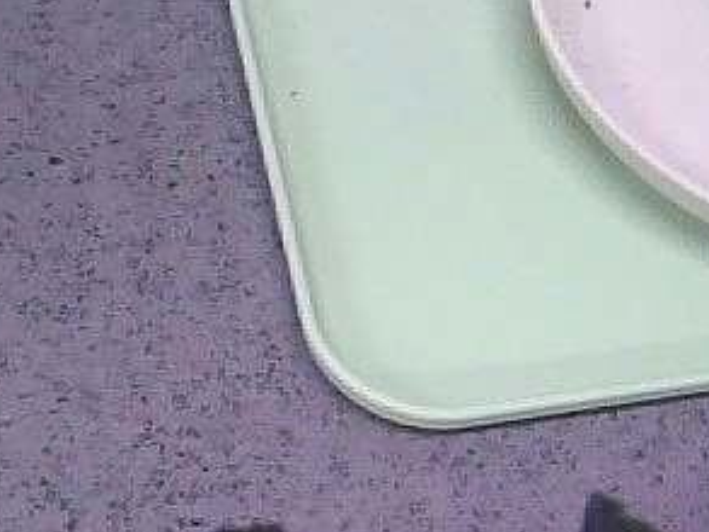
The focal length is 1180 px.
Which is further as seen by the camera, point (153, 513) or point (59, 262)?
point (59, 262)

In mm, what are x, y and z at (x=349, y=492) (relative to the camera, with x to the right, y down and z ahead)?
(-1, 54, 279)

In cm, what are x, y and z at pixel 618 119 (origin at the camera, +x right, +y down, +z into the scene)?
(7.8, -4.3, 35.1)

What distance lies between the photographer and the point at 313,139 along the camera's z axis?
0.340m

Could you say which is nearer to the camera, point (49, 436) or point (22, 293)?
point (49, 436)

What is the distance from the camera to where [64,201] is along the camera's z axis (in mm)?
320

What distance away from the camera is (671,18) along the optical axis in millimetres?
383

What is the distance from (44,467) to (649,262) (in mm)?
168

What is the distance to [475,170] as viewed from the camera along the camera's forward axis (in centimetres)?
33.9

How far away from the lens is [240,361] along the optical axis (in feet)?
0.973

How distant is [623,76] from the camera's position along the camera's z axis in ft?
1.196

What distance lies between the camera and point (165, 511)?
0.271 m

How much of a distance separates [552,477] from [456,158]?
0.101 m

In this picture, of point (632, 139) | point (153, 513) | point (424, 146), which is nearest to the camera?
point (153, 513)

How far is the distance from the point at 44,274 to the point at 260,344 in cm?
5.7

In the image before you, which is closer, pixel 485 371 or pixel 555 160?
pixel 485 371

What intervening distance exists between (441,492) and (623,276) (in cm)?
8.5

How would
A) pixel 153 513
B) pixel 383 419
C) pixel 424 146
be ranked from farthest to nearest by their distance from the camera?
pixel 424 146 → pixel 383 419 → pixel 153 513

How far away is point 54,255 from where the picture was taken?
0.309 metres

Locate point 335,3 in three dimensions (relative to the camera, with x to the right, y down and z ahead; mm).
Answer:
(-6, -81, 373)

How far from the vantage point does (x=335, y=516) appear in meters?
0.275

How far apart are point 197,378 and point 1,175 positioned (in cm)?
8.0

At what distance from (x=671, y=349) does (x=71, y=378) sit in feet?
0.503
